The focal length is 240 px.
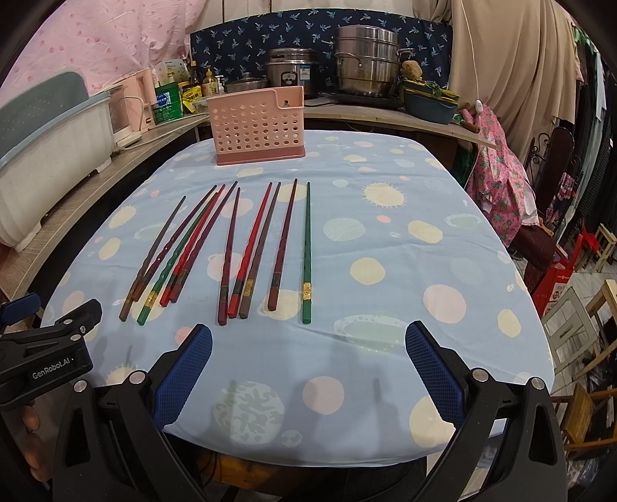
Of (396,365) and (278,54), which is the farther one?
(278,54)

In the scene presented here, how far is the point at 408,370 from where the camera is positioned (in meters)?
0.16

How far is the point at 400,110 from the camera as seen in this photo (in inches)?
31.98

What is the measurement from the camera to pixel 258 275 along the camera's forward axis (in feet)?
0.77

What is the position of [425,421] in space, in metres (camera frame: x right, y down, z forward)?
(0.084, 0.118, 0.129)

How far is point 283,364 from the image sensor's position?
17.0 centimetres

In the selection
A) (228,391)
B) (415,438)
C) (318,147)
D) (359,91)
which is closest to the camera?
(415,438)

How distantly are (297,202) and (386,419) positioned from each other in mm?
280

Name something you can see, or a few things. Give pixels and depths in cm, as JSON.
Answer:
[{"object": "pink perforated holder", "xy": [257, 126], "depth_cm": 39.6}]

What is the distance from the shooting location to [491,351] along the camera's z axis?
159 millimetres

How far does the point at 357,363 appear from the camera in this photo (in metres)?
0.17

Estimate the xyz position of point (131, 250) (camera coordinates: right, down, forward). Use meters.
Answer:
(-0.250, -0.012, 0.267)

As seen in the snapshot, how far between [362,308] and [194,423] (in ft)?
0.56

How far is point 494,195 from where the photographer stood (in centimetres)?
74.0

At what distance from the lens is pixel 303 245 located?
26.4 cm

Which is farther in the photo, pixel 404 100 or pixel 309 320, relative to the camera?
pixel 404 100

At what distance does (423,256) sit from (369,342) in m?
0.12

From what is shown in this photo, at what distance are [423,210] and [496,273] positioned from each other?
136mm
